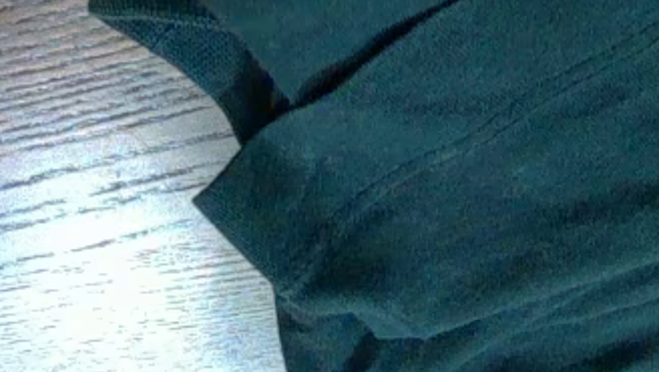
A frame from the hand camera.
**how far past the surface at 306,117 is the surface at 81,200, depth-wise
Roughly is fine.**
4 centimetres.

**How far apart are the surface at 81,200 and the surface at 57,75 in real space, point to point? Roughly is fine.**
3 centimetres.

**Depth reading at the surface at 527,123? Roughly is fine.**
11 centimetres.

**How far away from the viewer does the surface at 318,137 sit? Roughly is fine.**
12 centimetres.

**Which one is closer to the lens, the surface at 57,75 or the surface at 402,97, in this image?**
The surface at 402,97.

